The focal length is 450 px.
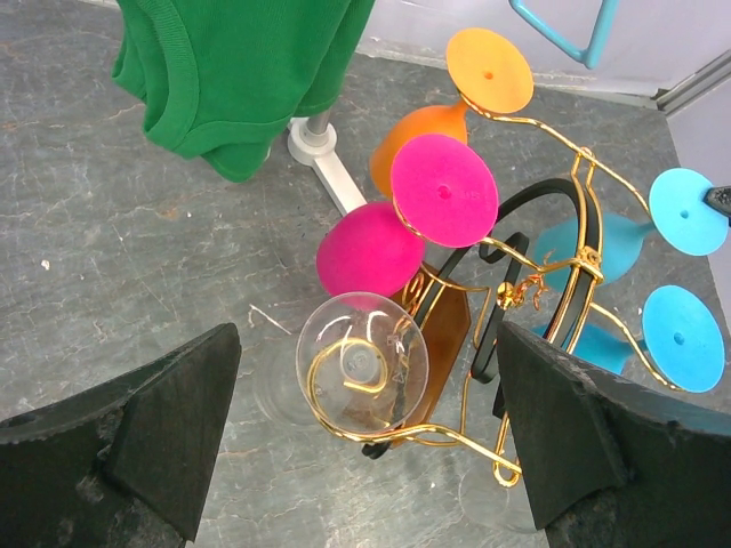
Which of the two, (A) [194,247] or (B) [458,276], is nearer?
(A) [194,247]

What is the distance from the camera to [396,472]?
486 mm

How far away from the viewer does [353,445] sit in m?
0.48

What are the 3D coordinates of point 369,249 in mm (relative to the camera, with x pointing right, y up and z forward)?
(-2, 18, 344)

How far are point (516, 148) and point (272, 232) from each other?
1.311ft

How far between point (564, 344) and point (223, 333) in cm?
21.2

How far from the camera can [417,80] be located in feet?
2.15

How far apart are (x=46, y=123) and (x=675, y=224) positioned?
2.026 feet

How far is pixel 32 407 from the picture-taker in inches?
15.73

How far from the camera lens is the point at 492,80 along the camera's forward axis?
33.4 cm

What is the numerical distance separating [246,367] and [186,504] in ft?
1.23

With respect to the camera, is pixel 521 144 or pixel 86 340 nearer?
pixel 86 340

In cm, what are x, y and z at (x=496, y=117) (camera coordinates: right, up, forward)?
(9.2, 11.6, 33.0)

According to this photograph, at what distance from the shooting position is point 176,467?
0.330 ft

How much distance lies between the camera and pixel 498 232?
62.3 cm

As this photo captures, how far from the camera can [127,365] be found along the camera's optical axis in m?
0.43

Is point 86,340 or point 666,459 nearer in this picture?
point 666,459
